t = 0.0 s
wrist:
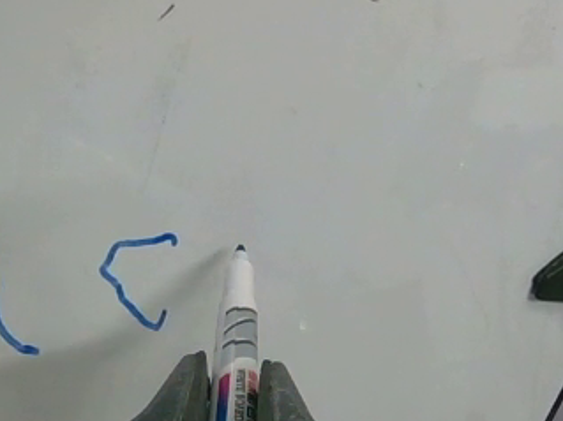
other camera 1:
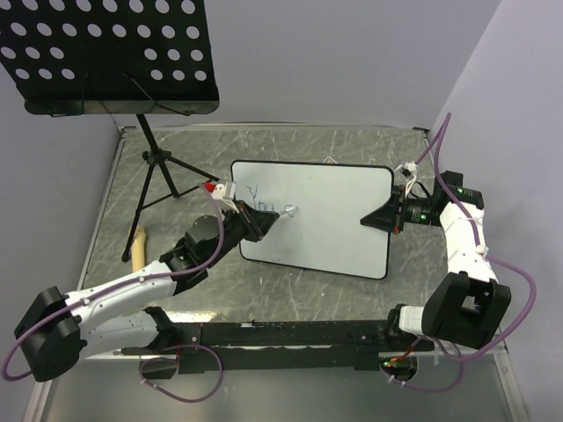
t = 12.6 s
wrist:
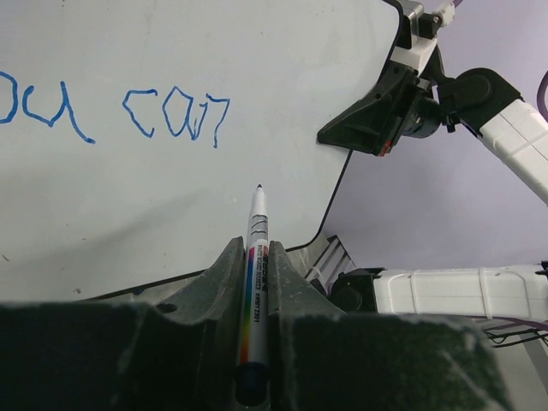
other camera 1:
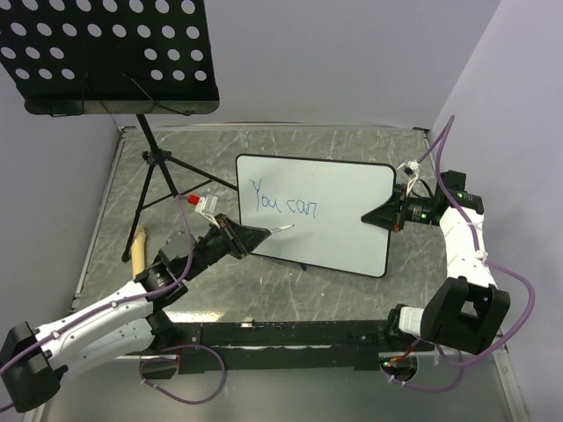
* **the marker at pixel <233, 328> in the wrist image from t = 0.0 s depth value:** 0.155 metres
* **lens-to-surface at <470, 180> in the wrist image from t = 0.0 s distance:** 0.259 metres
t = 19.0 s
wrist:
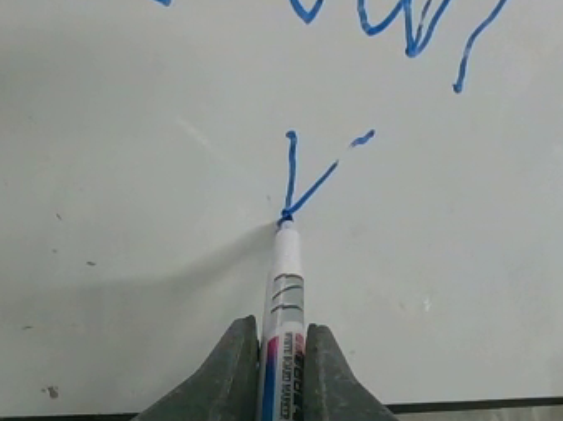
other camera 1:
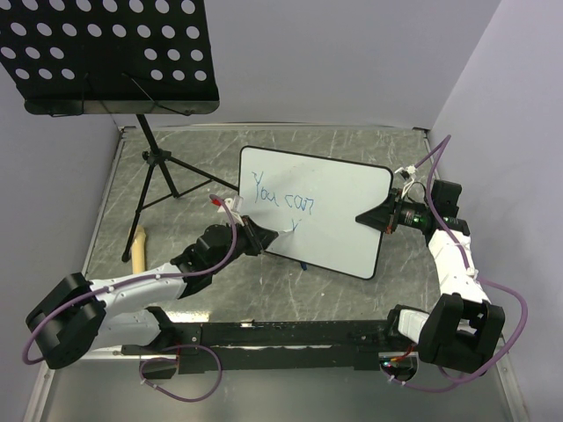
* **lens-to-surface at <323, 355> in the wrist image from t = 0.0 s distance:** 0.262 metres
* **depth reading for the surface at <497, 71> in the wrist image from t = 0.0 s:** 0.242 metres
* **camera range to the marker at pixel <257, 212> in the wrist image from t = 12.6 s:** 0.172 metres
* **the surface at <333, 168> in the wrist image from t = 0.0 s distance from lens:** 0.226 metres
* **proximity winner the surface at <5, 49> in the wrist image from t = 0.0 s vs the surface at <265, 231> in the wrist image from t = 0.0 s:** The surface at <5, 49> in the wrist image from t = 0.0 s
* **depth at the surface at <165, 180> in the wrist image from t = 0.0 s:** 0.199 metres
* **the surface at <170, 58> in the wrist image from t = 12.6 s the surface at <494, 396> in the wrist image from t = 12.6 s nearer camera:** The surface at <494, 396> in the wrist image from t = 12.6 s
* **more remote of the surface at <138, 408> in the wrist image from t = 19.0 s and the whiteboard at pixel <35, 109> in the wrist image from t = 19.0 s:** The surface at <138, 408> in the wrist image from t = 19.0 s
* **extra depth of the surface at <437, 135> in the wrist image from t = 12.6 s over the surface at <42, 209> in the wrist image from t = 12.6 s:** 0.412 metres
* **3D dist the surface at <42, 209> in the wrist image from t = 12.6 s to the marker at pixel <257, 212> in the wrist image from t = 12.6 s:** 0.170 metres
